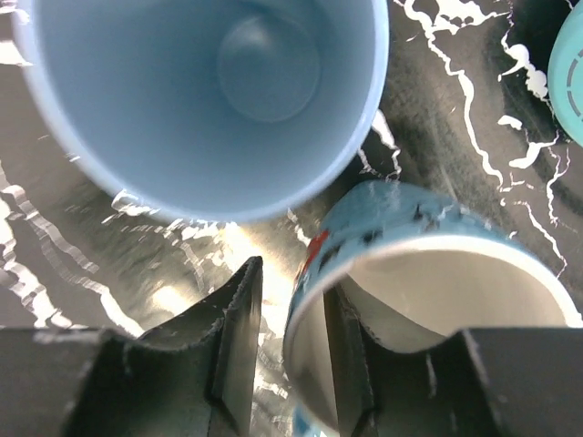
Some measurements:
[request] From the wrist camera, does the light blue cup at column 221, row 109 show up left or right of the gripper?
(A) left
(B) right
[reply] (A)
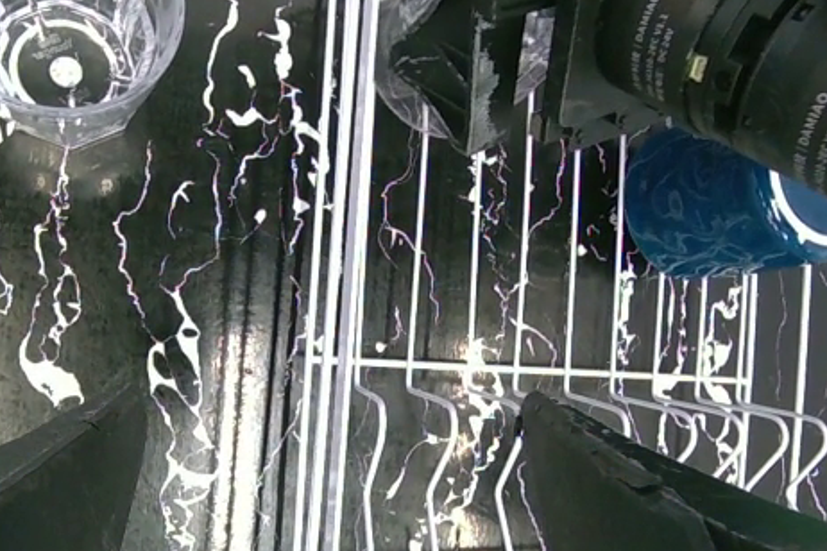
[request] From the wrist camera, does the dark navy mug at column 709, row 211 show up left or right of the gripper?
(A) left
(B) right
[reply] (B)
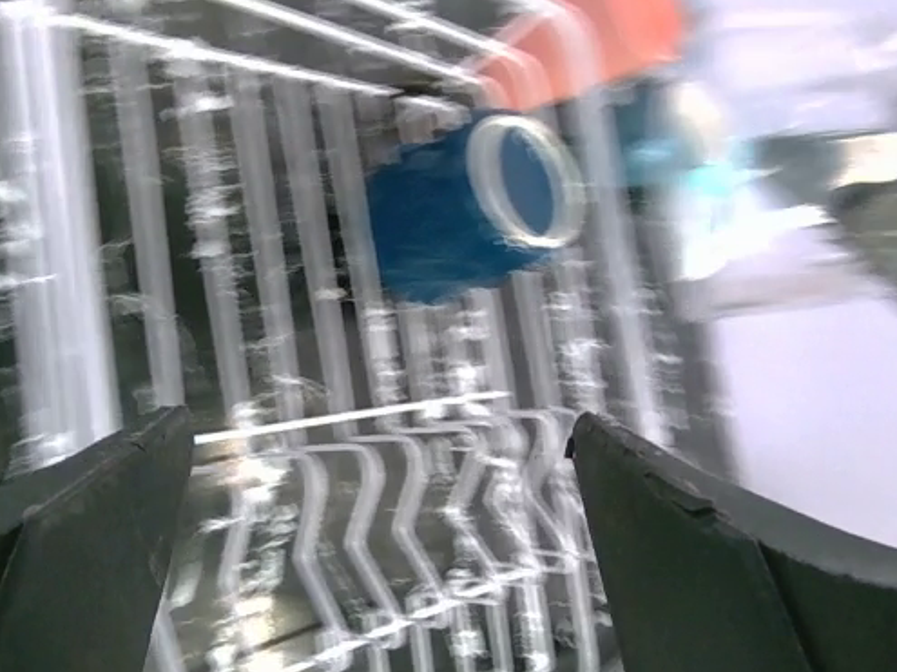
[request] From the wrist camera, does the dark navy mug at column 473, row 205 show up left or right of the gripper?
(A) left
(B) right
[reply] (B)
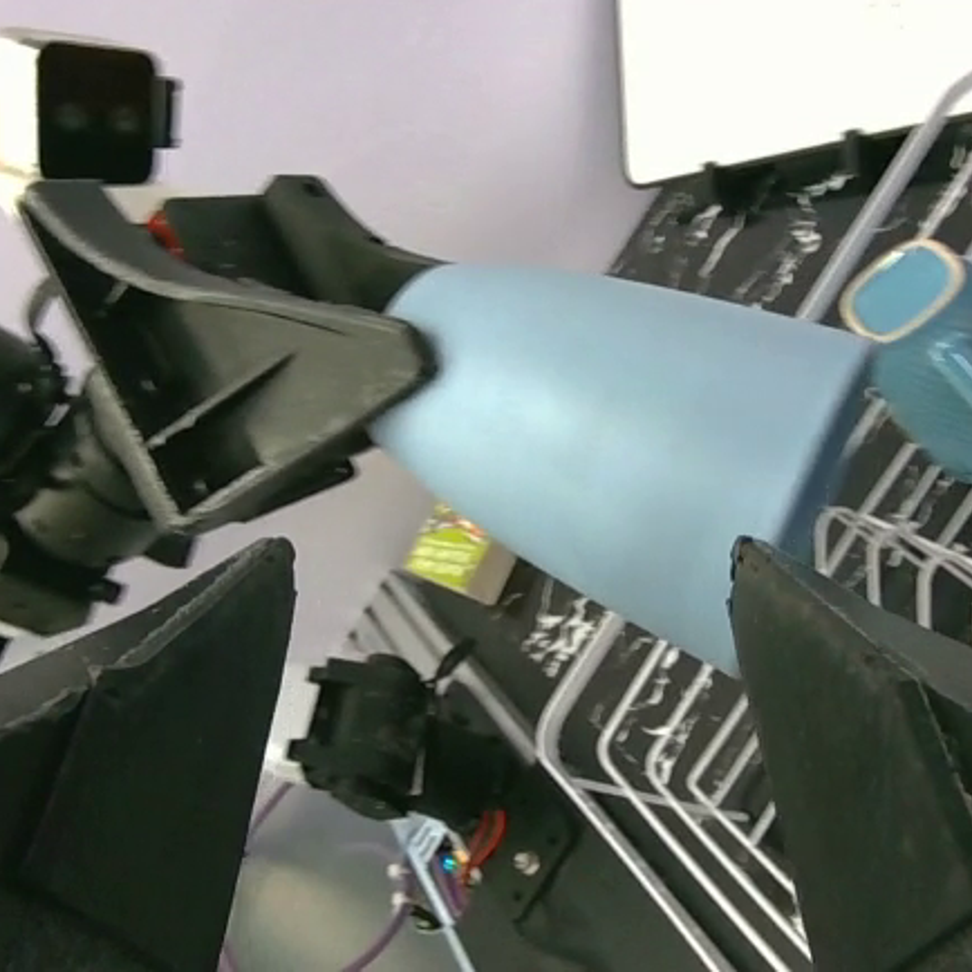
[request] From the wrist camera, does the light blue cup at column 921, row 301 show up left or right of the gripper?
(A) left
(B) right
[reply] (B)
